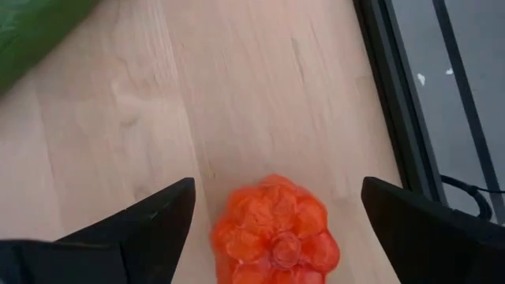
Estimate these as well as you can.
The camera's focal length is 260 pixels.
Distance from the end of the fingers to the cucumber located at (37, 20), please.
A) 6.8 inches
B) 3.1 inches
A) 6.8 inches

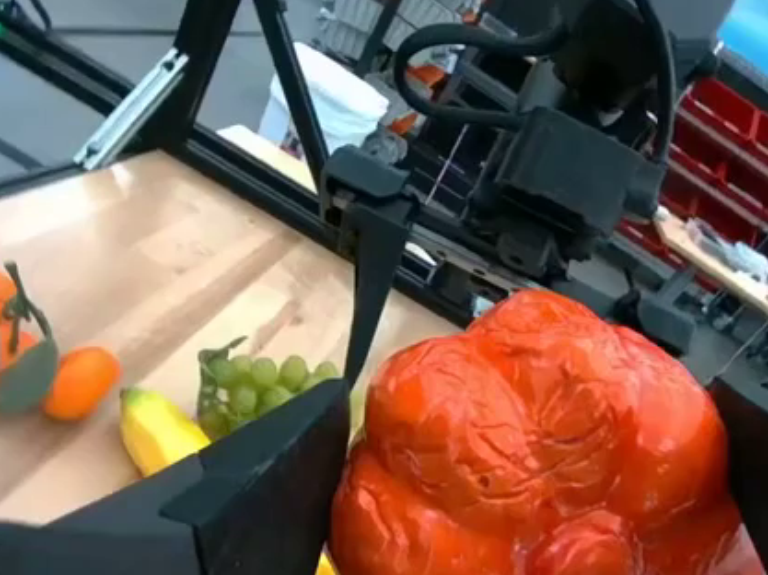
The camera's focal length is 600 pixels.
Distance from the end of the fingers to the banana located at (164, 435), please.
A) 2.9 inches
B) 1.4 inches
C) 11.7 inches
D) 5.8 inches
C) 11.7 inches

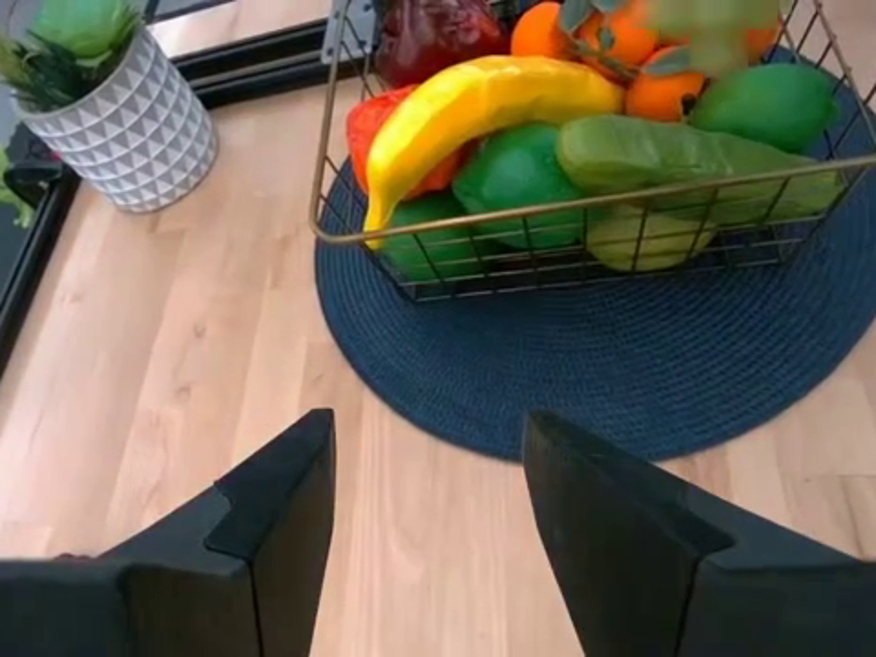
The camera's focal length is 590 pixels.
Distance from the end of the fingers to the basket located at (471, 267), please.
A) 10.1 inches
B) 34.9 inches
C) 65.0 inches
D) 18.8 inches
A) 10.1 inches

